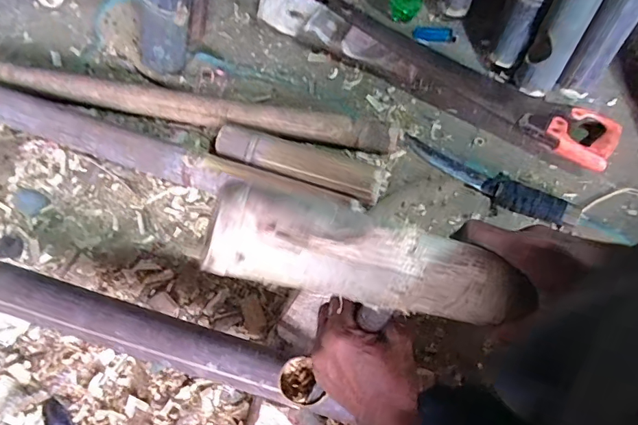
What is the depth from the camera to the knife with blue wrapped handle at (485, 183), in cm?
71.6
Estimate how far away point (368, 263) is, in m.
0.308
